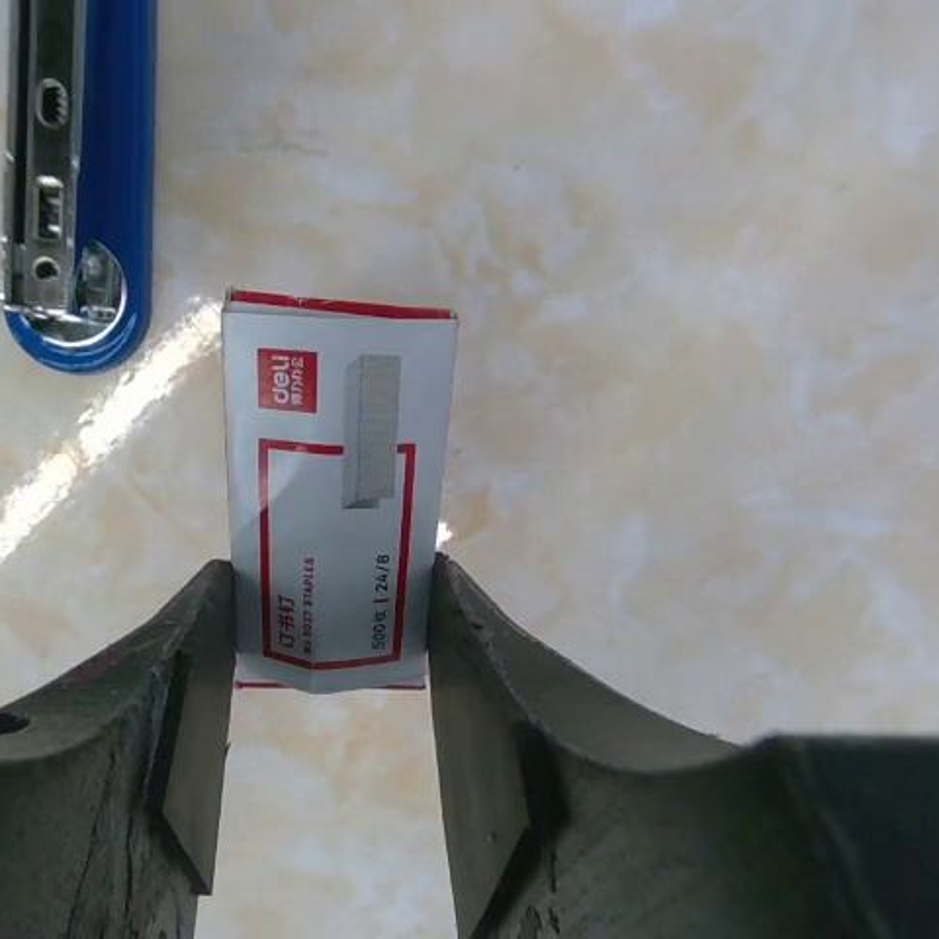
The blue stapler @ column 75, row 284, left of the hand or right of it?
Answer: Pretty sure it's left.
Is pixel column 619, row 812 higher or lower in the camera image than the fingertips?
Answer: In the camera image, pixel column 619, row 812 appears lower than the fingertips.
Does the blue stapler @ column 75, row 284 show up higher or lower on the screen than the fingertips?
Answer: In the photo, the blue stapler @ column 75, row 284 appears higher than the fingertips.
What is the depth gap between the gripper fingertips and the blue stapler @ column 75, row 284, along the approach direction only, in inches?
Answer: I'd say 2.7 inches.
